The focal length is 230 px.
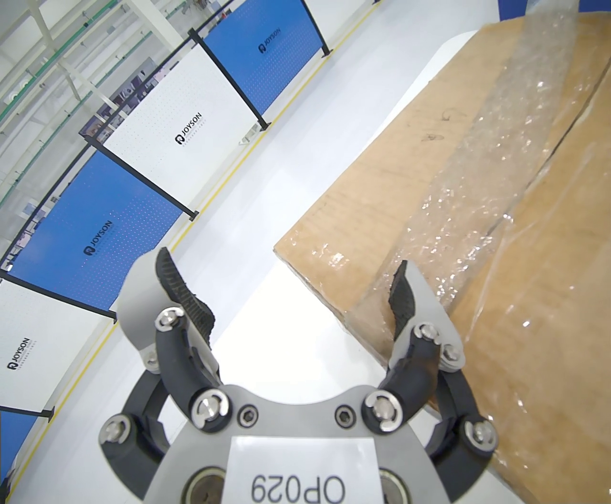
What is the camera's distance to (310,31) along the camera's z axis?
8.938 feet

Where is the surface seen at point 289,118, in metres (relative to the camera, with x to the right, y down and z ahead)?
(-0.079, -1.581, 2.554)

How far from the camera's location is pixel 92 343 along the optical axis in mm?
2324

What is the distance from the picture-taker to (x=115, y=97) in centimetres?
816.9

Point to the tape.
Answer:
[477, 190]

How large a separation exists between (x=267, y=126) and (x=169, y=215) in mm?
1574

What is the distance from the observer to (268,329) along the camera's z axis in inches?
14.36

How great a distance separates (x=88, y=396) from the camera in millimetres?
1881

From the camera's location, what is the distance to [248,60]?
95.46 inches

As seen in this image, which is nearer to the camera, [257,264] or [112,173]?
[257,264]

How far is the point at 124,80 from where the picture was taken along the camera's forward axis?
8164mm

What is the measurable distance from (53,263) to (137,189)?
1.012m

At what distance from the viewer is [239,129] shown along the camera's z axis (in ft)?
8.624

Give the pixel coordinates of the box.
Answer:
(548, 296)

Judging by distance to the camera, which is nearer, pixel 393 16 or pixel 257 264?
pixel 257 264

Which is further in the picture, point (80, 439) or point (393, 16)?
point (393, 16)

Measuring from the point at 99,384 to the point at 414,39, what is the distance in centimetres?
422.8

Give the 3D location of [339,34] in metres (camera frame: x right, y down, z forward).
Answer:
(0.598, -3.093, 2.991)

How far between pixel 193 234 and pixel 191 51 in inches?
69.61
